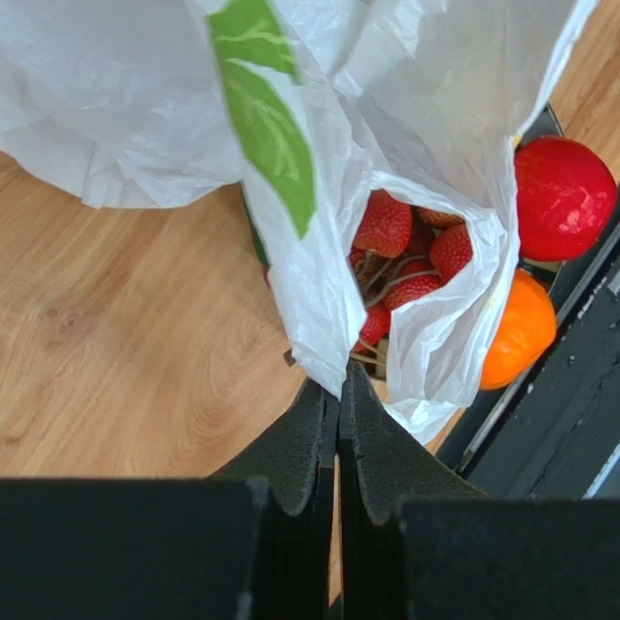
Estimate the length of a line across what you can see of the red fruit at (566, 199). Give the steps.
True size ≈ 7.1 cm
Edge pixels: (563, 138), (570, 257)
Size in pixels = √((570 - 563)² + (257 - 138)²) = 119 px
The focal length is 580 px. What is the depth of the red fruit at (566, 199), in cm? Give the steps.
Depth = focal length × true size / size in pixels = 580 × 7.1 / 119 = 34.6 cm
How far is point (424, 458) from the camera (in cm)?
8.9
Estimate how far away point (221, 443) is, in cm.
38.0
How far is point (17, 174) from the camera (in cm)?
30.8
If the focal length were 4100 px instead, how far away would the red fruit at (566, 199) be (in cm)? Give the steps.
Depth = focal length × true size / size in pixels = 4100 × 7.1 / 119 = 244.6 cm
